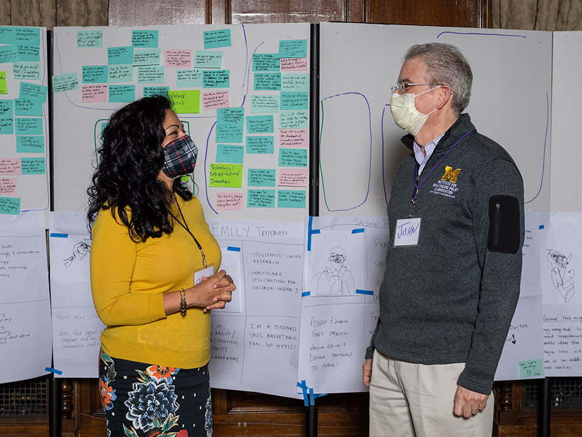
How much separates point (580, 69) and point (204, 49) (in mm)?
1706

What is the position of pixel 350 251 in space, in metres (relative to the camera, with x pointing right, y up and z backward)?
(0.27, -0.15, -2.59)

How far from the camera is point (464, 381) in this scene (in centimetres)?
144

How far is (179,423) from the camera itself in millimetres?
1584

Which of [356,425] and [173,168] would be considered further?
[356,425]

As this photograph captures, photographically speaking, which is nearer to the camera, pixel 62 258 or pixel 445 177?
pixel 445 177

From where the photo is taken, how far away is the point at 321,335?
2579mm

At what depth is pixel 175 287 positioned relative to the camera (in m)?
1.64

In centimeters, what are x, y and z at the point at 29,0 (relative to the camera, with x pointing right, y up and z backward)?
(-122, 101, -269)

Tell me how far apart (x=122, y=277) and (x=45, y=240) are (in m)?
1.29

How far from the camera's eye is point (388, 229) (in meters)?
2.58

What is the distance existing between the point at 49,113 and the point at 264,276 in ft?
4.01

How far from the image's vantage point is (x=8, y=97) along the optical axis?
2.59m

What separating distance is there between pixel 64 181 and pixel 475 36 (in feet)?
6.46

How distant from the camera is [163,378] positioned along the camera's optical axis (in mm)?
1571

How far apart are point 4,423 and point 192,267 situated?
1.83 metres

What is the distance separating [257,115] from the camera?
2574mm

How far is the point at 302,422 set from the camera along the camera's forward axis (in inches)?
112

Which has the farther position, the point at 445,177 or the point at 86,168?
the point at 86,168

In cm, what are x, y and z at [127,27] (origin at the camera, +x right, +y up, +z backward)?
(-73, 85, -257)

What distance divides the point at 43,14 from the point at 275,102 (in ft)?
3.87
